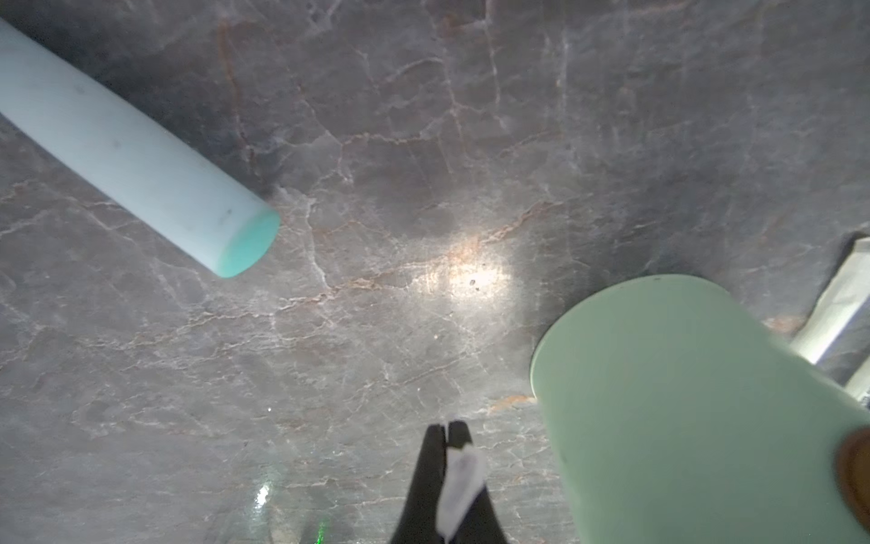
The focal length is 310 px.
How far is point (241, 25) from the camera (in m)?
0.09
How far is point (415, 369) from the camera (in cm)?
16.7
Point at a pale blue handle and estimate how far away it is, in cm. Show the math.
Location: (132, 156)
Endpoints: (95, 187), (147, 116)
Apparent span = √((147 − 95)² + (187 − 116)²) = 88 px
Real span ≈ 2.4 cm
Distance = focal length × real span / apparent span = 310 × 2.4 / 88 = 8.5 cm
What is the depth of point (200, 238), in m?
0.09
